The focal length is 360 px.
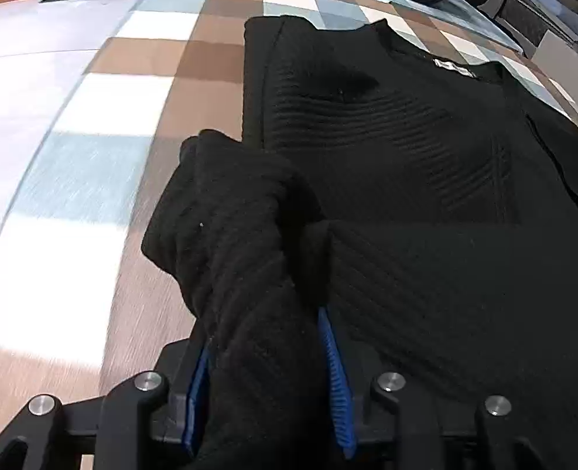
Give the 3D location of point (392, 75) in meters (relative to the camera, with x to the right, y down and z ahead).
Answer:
(0.096, -0.145, 0.297)

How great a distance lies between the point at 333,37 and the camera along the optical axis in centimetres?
31.9

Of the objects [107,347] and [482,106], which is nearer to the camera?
[107,347]

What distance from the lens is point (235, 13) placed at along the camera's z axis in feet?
1.204

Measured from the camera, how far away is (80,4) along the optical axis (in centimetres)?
144.4

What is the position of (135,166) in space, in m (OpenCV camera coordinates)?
(-0.094, -0.042, 0.205)

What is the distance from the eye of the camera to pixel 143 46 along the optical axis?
28.8cm

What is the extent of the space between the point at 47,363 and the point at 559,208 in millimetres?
356

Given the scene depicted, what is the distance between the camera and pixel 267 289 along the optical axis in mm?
102

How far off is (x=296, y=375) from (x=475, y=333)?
0.376 feet

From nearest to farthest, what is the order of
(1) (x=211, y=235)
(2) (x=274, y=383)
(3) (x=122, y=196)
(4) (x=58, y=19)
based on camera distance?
(2) (x=274, y=383), (1) (x=211, y=235), (3) (x=122, y=196), (4) (x=58, y=19)

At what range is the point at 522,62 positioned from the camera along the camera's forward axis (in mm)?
562

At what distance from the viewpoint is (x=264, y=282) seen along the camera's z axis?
103mm

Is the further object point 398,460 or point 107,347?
point 107,347

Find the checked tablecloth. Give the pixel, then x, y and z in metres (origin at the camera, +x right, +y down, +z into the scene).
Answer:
[163, 46], at (-0.118, -0.179, 0.293)

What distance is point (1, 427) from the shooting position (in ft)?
0.327

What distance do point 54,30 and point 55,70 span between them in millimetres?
454

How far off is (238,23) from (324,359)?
376 mm
